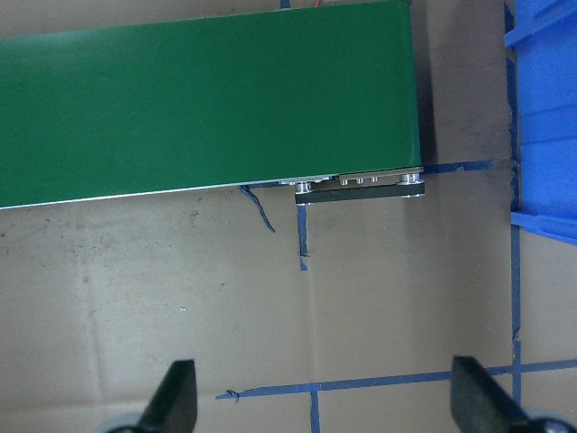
Now determine: the surface at x=412, y=124 or the surface at x=293, y=231, which is farther from the camera?
Answer:
surface at x=293, y=231
At what distance from the camera does the surface at x=62, y=91 appear (centimetres)?
Answer:
37.7
Measure how far the surface at x=293, y=231 and the surface at x=412, y=124 are from each other. I need it in centimetres.
Answer:
16.9
between the surface at x=382, y=22 and the surface at x=123, y=231 which is further from camera
Answer:
surface at x=123, y=231
Determine whether the surface at x=92, y=72 is located at a distance greater than 20 cm from the camera.
Answer:
yes
Estimate depth: the surface at x=301, y=92. I need it in centimetres.
Answer:
38.1
